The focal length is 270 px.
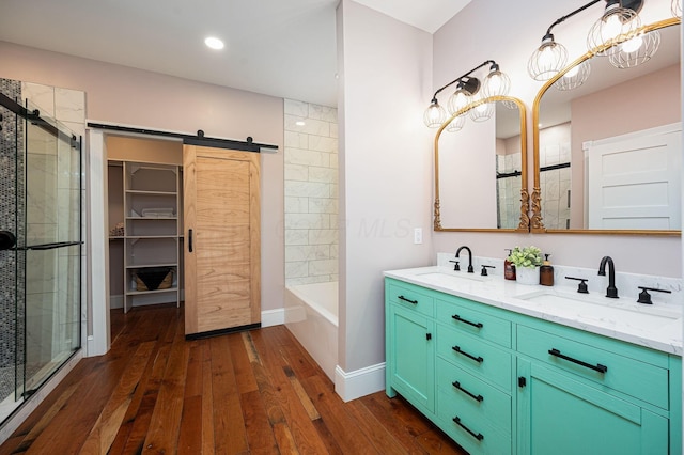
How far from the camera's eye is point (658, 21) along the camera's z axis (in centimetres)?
114

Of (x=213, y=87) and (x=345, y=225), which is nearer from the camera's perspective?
(x=345, y=225)

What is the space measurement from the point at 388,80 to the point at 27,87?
2.98 m

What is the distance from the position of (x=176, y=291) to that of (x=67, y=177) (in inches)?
82.1

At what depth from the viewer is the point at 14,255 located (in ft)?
6.23

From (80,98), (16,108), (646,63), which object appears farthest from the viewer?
(80,98)

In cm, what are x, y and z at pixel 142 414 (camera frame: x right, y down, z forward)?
(-122, 115, 166)

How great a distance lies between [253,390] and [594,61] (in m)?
2.77

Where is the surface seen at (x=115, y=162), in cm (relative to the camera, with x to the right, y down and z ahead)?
(-305, -87, 366)

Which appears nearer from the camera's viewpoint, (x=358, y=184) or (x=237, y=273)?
(x=358, y=184)

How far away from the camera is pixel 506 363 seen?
1.14 m

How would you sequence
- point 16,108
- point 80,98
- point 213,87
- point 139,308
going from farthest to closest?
point 139,308 → point 213,87 → point 80,98 → point 16,108

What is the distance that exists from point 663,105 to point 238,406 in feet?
8.78

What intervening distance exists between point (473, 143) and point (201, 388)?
2.61 m

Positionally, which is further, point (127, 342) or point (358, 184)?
point (127, 342)

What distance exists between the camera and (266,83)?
2965 mm

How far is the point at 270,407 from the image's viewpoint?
68.5 inches

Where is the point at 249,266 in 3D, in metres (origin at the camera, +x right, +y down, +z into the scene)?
(-1.05, 0.44, 3.06)

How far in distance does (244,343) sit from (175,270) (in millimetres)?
1994

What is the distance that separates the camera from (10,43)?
2250 millimetres

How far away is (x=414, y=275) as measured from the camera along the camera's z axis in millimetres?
1800

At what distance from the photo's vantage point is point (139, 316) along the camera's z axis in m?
3.44

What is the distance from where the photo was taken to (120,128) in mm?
2529
